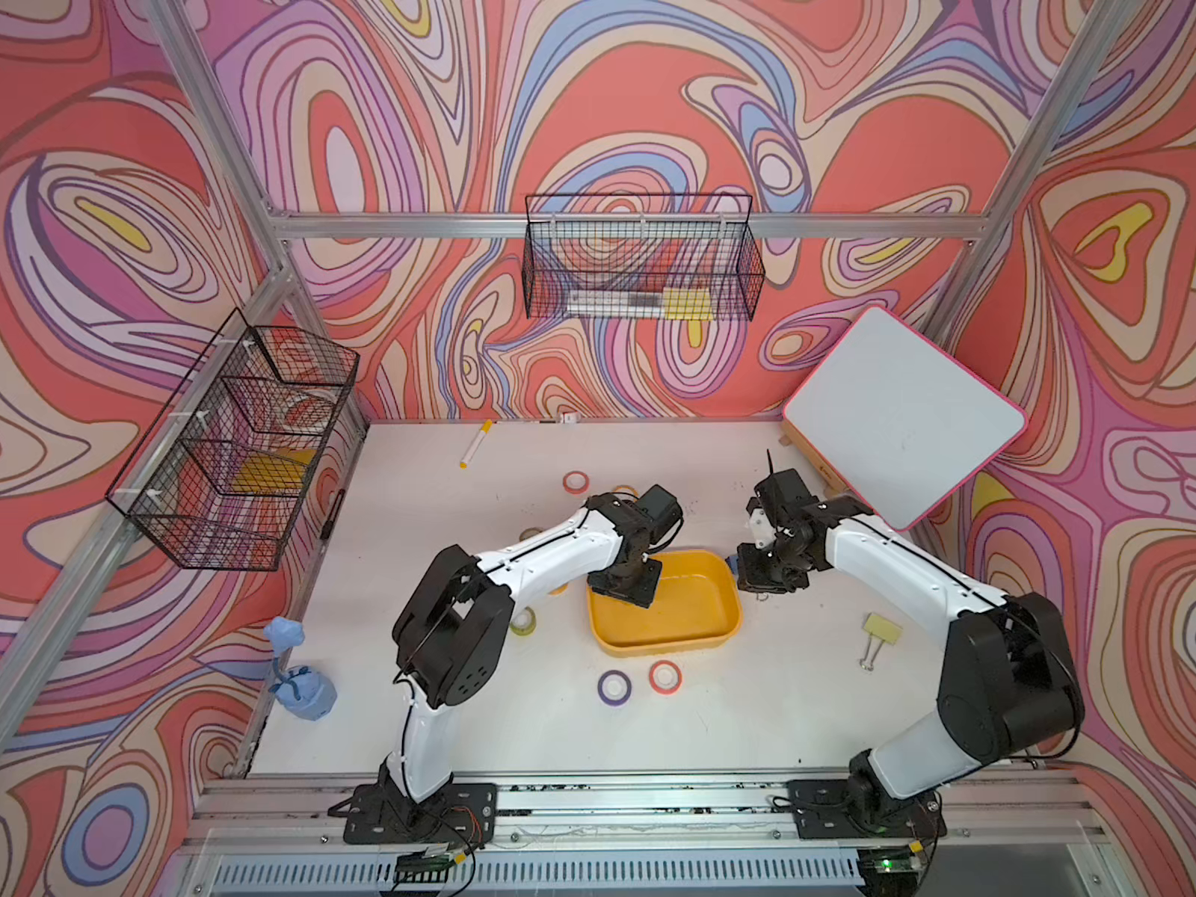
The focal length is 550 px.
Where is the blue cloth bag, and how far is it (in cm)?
(309, 694), 78.5 cm
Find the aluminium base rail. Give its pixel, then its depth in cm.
(727, 832), 74.1 cm
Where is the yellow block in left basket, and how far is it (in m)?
(267, 469), 0.724 m
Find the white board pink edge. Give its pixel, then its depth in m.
(907, 432), 0.978 m
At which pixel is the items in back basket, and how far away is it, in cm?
(584, 302), 83.3 cm
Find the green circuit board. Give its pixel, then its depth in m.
(424, 865), 0.719 m
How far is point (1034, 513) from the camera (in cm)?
83.1
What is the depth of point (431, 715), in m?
0.537
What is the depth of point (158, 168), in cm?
69.6
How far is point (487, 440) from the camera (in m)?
1.191
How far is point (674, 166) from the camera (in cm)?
87.1
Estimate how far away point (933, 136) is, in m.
0.831
